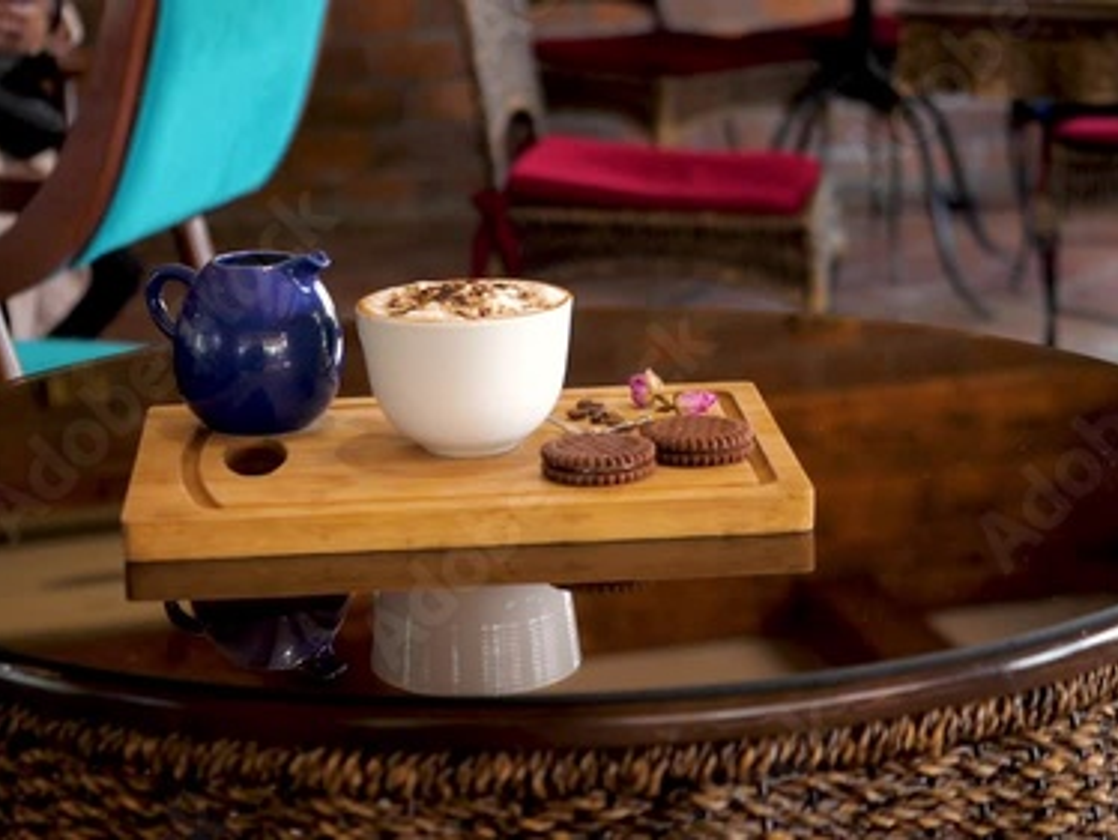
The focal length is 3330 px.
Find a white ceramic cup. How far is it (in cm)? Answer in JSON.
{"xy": [467, 372], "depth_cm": 166.6}
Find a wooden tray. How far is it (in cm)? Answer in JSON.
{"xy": [440, 509], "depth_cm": 160.5}
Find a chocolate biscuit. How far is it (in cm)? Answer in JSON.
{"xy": [599, 458], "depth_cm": 164.1}
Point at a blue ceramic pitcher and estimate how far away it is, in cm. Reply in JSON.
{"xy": [252, 339], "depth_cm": 175.7}
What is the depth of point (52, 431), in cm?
184.5
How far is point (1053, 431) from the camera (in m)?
1.81
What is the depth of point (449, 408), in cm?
167.0
